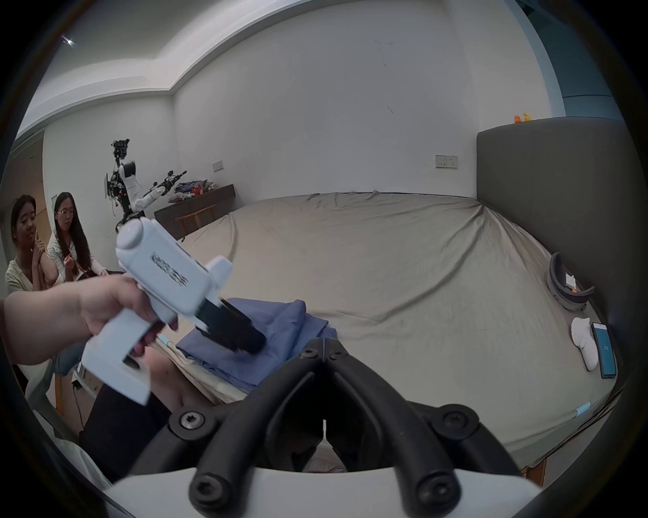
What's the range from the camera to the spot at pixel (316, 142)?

136.2 cm

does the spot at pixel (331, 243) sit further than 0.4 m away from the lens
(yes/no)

yes

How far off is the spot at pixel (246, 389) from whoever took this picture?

21.7 cm

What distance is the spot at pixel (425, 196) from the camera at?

117.9 cm

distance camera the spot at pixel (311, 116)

125.5 cm

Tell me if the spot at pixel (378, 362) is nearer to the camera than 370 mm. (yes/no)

yes

